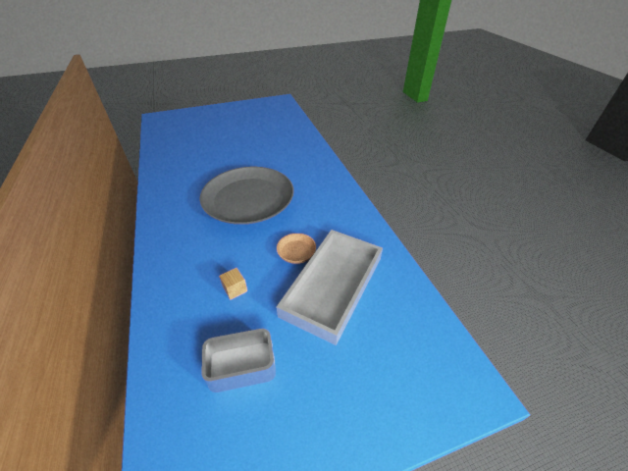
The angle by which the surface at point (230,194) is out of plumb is 90°.
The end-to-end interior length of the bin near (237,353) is 11 centimeters.
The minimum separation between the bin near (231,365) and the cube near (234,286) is 11 centimeters.
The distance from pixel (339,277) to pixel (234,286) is 23 centimeters.
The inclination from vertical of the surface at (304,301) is 90°.
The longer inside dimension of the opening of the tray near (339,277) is 24 centimeters.
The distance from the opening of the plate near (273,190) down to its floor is 2 centimeters.
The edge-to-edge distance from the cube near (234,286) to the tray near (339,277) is 9 centimeters.
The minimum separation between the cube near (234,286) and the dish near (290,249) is 10 centimeters.
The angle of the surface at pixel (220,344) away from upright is 1°.
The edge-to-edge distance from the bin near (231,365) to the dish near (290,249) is 19 centimeters.
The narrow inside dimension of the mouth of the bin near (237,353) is 7 centimeters.
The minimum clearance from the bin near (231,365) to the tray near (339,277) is 6 centimeters.
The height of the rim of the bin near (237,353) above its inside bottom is 4 centimeters.
